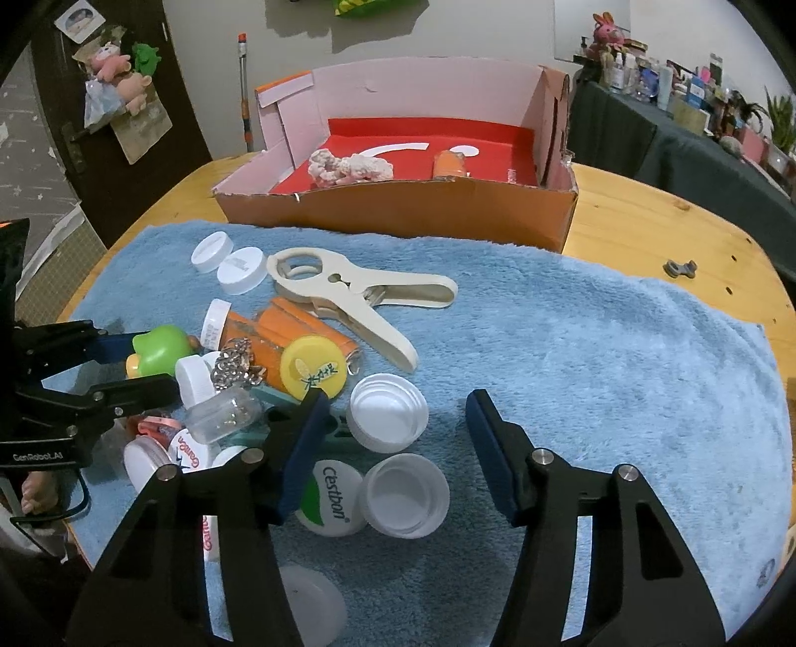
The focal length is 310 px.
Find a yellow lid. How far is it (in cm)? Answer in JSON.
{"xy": [313, 360], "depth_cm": 12.4}
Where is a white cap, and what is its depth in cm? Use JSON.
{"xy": [388, 409], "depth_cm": 11.6}
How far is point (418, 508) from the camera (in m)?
0.09
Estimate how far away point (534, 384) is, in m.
0.13
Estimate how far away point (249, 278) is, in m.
0.19
